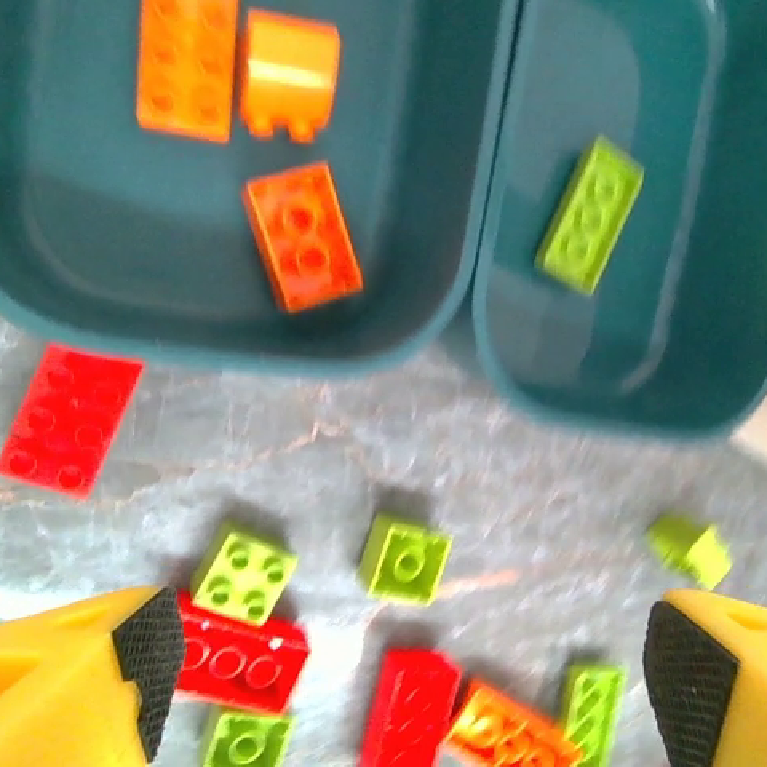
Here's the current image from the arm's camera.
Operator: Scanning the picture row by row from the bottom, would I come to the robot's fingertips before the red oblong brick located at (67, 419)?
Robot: Yes.
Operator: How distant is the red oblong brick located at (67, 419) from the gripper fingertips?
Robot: About 7.0 in straight-line.
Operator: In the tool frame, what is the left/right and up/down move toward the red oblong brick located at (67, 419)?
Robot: Shift 4.8 in to the left and 1.4 in down.
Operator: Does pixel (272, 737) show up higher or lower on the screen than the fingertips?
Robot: Pixel (272, 737) is lower in the picture.
